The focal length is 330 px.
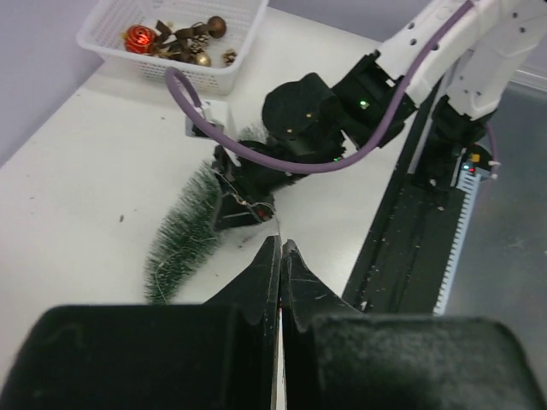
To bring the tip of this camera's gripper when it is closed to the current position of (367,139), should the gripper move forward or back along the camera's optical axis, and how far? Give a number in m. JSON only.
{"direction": "forward", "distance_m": 0.200}

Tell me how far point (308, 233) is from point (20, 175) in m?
0.57

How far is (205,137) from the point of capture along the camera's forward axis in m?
0.35

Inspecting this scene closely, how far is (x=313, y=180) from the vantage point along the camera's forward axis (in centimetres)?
64.0

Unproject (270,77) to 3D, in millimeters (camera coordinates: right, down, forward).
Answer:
(-17, -291, 755)

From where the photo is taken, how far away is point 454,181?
0.63 meters

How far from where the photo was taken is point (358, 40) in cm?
80.4

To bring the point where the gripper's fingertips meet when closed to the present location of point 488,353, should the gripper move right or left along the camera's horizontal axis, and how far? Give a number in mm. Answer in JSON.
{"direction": "right", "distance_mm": 19}

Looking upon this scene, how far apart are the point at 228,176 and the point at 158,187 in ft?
1.03

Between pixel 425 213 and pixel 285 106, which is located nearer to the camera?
pixel 285 106

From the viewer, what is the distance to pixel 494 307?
1.757 feet

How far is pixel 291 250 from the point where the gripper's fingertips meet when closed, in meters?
0.02

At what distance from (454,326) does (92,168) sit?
738 mm

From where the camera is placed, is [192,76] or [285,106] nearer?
[285,106]

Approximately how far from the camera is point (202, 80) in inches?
26.83

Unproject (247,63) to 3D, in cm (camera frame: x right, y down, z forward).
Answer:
(-7.1, -33.0, 77.3)

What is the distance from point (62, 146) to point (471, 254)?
0.81 m

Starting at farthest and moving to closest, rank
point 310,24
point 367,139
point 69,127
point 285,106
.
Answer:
point 310,24 > point 69,127 > point 367,139 > point 285,106

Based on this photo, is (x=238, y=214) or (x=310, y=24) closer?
(x=238, y=214)

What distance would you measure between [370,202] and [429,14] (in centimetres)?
35.0

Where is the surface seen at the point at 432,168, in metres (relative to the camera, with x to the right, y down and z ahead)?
(0.296, -0.070, 0.634)

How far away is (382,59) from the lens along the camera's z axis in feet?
1.12

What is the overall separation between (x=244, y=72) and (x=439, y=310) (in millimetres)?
624

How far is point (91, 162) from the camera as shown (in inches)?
26.08

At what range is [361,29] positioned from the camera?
2.767 feet

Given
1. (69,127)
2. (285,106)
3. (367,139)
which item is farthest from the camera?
(69,127)

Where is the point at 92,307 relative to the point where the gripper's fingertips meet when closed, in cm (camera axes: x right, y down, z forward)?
(-2.0, -0.8, -11.5)
